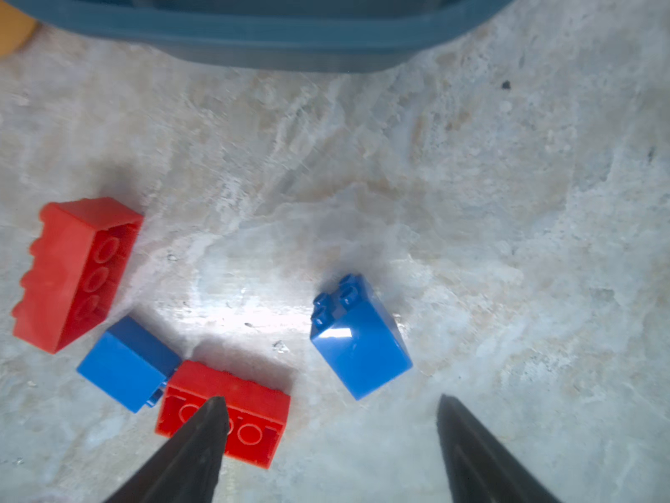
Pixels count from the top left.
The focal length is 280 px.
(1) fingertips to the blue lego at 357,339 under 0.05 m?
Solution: Yep.
